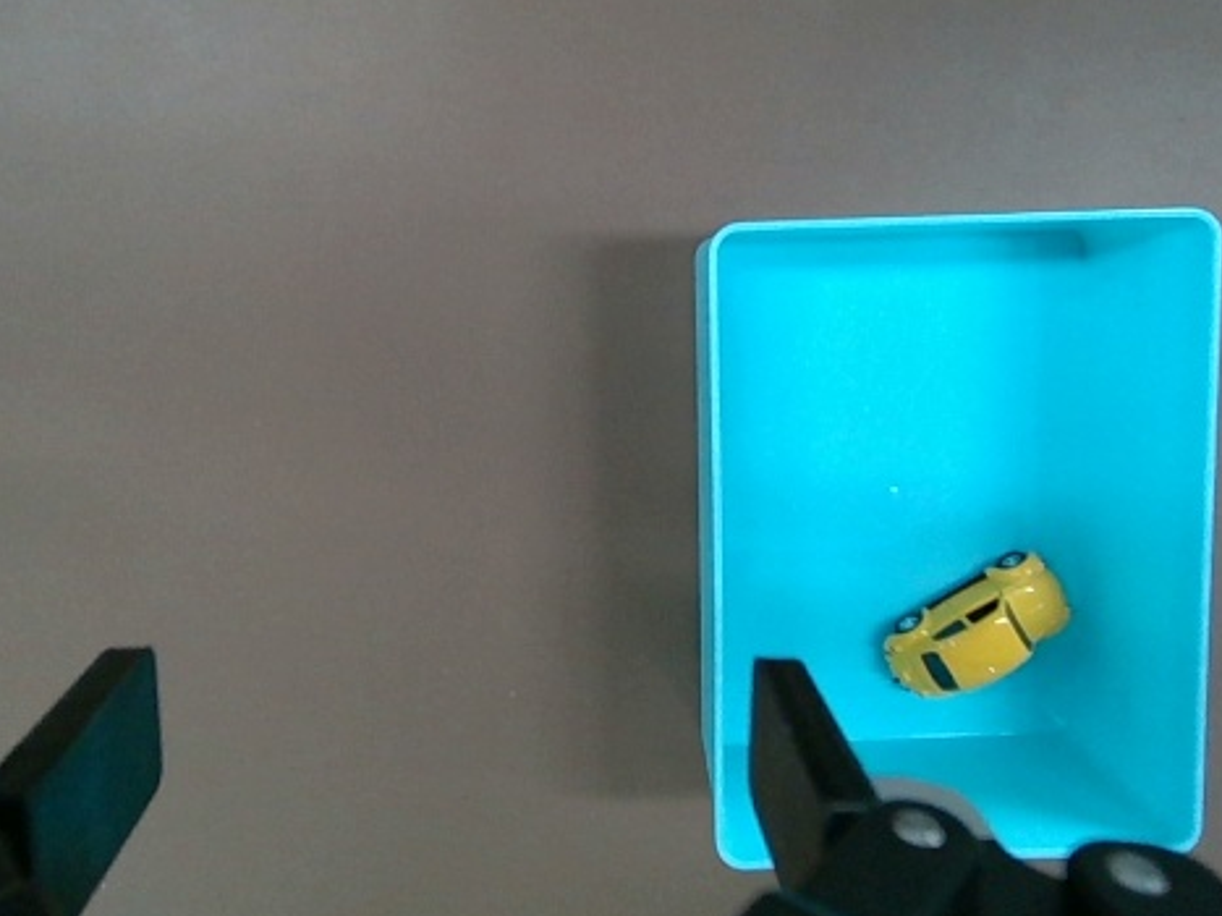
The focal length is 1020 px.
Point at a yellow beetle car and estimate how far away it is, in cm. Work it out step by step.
Location: (974, 629)
Edges: (900, 682), (1057, 583)
Span in pixels = √((1057 - 900)² + (682 - 583)²) = 186 px
Actual span ≈ 10.3 cm
Distance = focal length × actual span / span in pixels = 1020 × 10.3 / 186 = 56.5 cm
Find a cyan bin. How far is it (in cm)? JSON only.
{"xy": [710, 516], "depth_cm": 50.6}
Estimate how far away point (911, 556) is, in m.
0.59
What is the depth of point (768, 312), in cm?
57.4
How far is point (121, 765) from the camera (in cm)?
13.6
